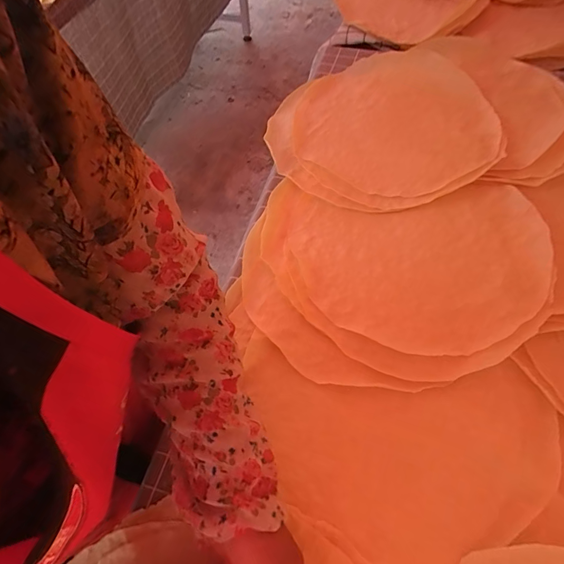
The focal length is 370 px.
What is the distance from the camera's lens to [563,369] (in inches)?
17.08

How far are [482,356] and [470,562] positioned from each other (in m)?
0.21

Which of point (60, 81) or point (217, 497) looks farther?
point (217, 497)

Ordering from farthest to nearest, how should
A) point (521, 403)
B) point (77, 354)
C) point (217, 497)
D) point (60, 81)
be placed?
point (521, 403) > point (217, 497) > point (77, 354) > point (60, 81)

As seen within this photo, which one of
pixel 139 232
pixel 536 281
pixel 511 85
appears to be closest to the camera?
pixel 139 232

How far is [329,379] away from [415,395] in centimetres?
10.0

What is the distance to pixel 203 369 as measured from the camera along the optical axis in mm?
314

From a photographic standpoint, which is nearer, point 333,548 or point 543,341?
point 333,548

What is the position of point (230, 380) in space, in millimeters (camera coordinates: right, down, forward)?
(-46, 88, 327)

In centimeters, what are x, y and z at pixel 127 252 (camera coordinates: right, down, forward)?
(-10.4, -2.0, 24.7)

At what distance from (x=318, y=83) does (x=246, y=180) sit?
1.03 meters

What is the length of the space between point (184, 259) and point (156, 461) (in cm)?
26.7

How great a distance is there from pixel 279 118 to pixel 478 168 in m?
0.36

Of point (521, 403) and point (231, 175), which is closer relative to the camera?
point (521, 403)

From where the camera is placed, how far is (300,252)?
1.782 feet

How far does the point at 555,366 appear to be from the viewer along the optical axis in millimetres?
435

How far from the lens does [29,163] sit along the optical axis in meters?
0.16

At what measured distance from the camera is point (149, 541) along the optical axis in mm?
366

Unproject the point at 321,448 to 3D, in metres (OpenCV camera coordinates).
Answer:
(0.044, 0.186, 0.413)

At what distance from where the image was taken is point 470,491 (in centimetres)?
38.8

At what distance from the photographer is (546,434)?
40.1 cm

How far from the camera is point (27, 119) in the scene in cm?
14.9

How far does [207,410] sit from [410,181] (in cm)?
46.9
